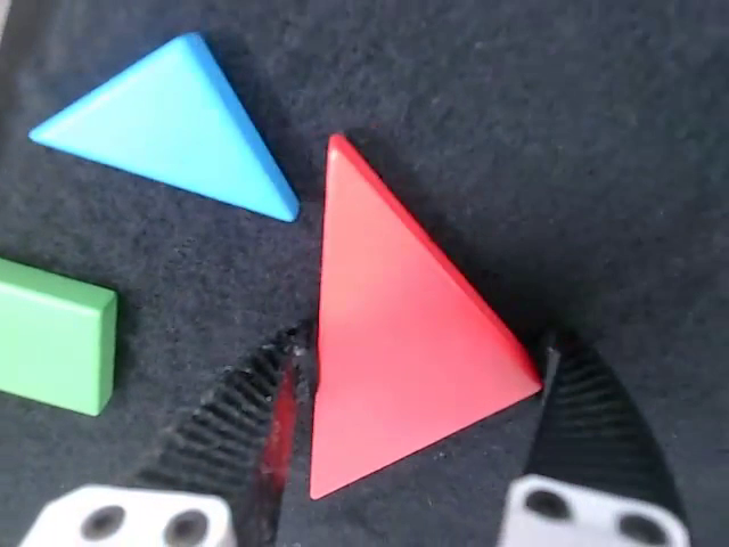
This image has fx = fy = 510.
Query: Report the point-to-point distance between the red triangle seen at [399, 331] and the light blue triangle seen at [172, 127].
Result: 5.8 cm
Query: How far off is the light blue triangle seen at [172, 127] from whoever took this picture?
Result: 8.7 cm
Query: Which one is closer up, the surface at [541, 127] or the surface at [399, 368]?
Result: The surface at [541, 127]
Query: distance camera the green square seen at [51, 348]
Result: 11.9 cm
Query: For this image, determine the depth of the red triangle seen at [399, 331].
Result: 10.9 cm
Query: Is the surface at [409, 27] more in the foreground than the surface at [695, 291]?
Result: Yes
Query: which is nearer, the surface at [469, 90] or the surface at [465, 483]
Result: The surface at [469, 90]
